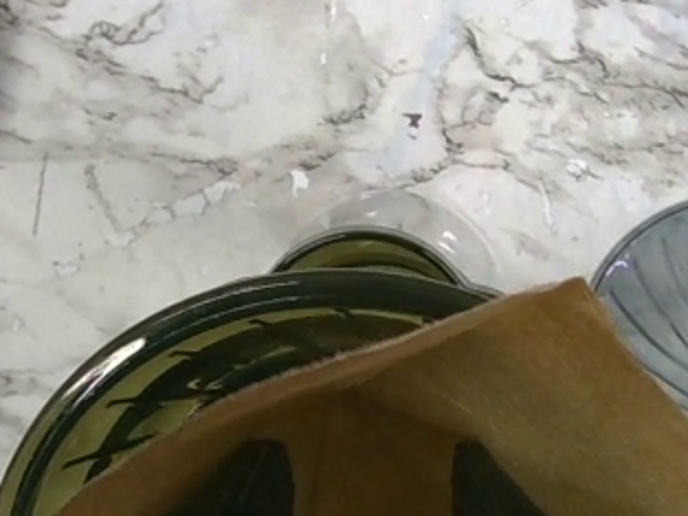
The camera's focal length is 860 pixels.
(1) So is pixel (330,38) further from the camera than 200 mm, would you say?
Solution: Yep
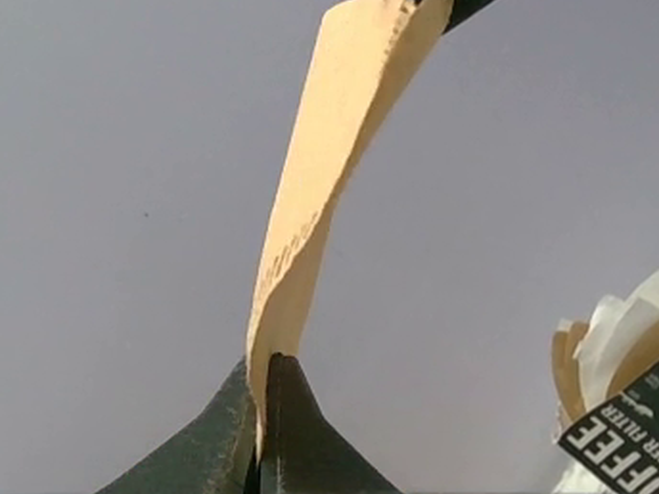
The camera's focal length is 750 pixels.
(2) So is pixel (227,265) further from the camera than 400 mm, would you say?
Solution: Yep
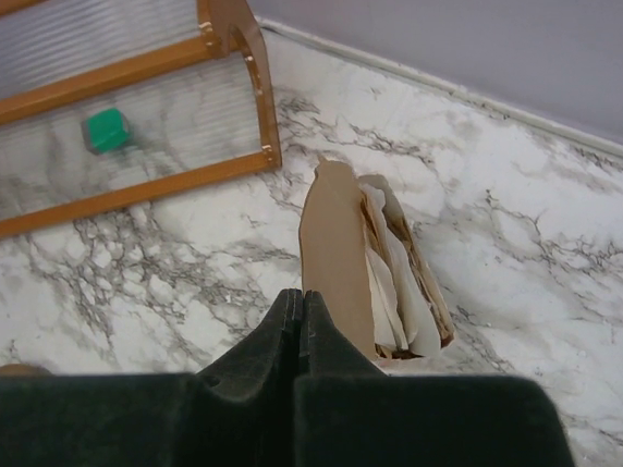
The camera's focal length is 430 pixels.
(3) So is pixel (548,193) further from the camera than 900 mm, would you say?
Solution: Nope
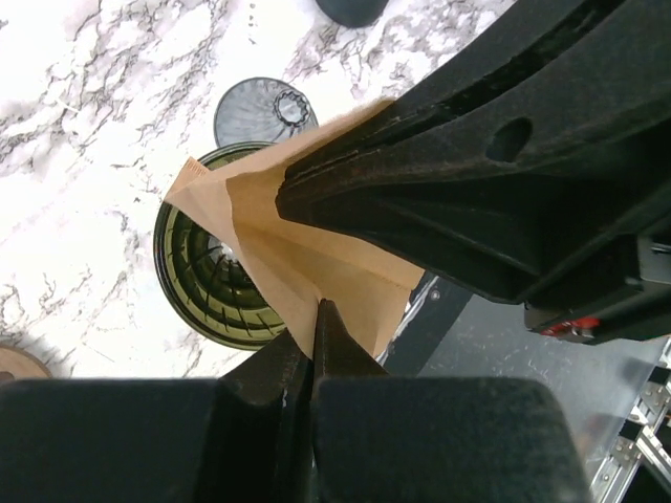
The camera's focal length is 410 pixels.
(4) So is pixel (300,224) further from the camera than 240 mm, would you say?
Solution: Nope
